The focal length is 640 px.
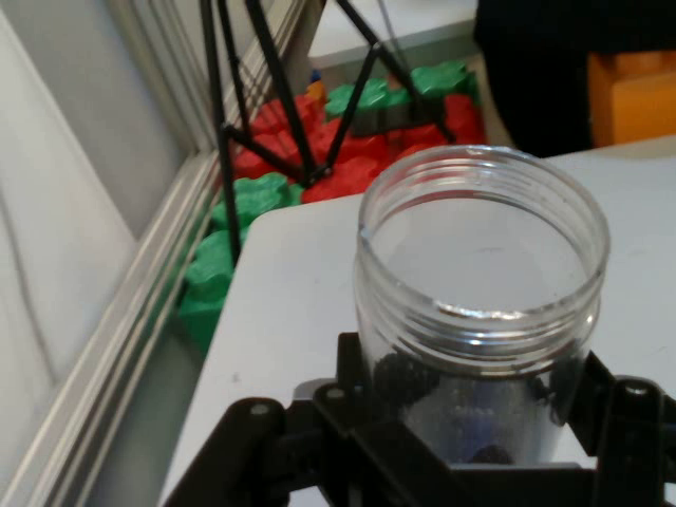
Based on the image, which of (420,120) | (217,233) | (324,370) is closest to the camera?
(324,370)

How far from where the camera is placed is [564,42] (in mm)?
793

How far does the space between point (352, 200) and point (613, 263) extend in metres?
0.325

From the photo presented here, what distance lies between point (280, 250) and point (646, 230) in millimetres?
389

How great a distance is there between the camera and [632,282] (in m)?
0.563

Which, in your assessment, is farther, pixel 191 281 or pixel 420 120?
pixel 420 120

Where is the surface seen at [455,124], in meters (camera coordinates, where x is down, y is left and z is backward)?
(-0.201, -0.182, -0.988)

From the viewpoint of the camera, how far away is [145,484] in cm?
85.8

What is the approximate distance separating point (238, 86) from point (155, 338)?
17.52 inches

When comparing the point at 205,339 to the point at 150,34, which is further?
the point at 150,34

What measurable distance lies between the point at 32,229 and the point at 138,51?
15.39 inches

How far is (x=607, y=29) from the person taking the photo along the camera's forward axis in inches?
29.02

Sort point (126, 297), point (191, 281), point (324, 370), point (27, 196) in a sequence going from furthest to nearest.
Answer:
1. point (191, 281)
2. point (126, 297)
3. point (27, 196)
4. point (324, 370)

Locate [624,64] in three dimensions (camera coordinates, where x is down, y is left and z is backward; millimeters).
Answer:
(-224, -339, -763)

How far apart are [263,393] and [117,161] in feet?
1.567

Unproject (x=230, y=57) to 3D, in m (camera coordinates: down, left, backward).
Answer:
(-0.299, 0.163, -0.976)

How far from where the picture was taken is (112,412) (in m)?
0.677

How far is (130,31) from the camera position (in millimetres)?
963

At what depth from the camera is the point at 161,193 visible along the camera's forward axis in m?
0.995

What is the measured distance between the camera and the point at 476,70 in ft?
3.990

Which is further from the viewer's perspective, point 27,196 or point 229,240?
point 229,240

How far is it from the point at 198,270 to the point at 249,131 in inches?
13.13

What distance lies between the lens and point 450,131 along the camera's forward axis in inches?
37.05
